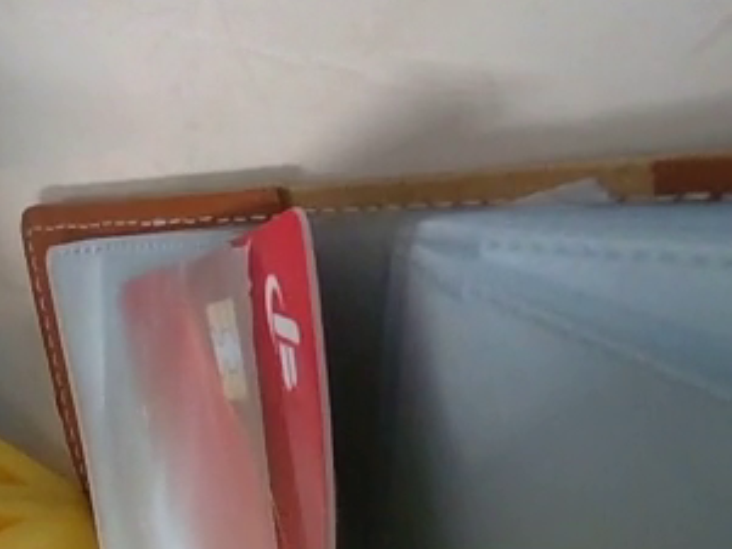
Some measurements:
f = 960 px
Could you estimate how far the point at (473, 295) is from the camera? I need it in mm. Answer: Approx. 83 mm
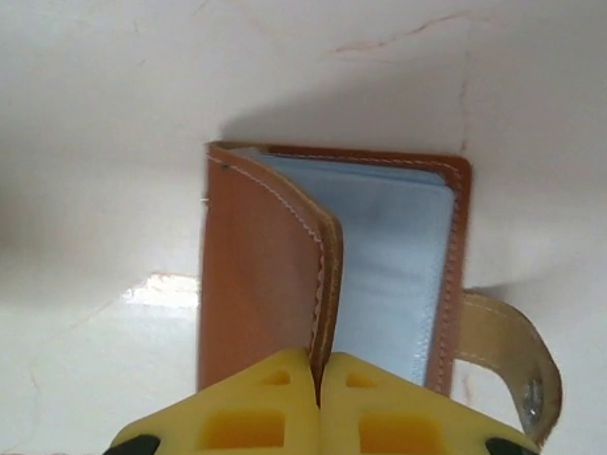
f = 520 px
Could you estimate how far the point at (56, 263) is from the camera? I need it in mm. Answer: Approx. 173 mm
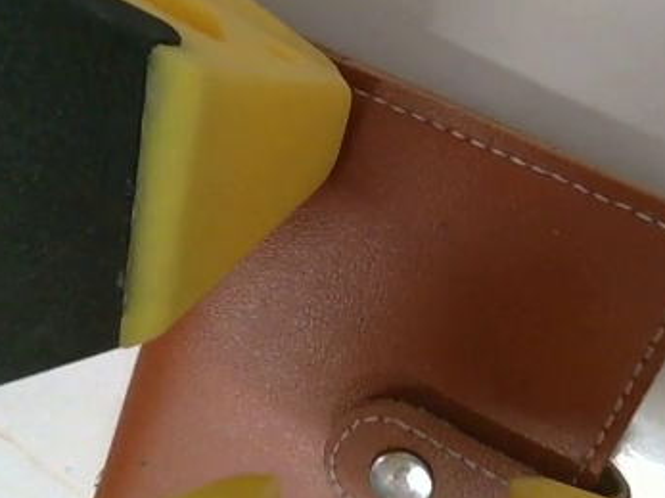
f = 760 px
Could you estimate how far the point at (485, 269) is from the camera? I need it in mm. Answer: Approx. 106 mm
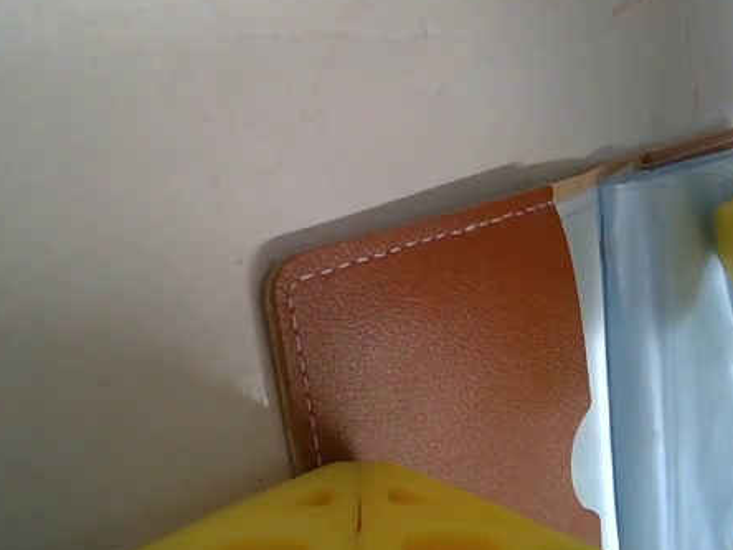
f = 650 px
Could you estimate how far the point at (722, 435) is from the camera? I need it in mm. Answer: Approx. 163 mm
